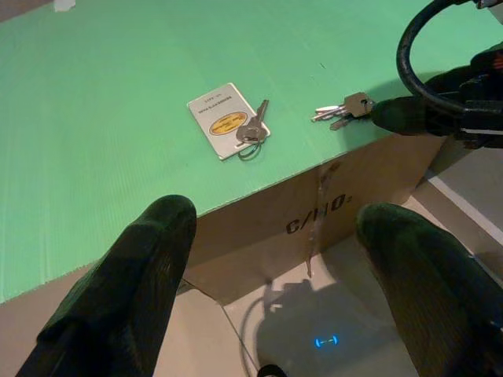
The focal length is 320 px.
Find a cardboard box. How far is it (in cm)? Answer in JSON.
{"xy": [314, 212], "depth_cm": 43.5}
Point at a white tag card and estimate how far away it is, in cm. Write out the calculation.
Position in the image: (222, 120)
Opposite edges: (204, 133), (249, 105)
Apparent size = √((249 − 204)² + (133 − 105)²) = 53 px
Actual size ≈ 4.6 cm
Distance = focal length × actual size ÷ apparent size = 320 × 4.6 ÷ 53 = 27.8 cm
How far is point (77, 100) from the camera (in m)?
0.322
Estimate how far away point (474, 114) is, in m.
0.144
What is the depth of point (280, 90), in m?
0.279
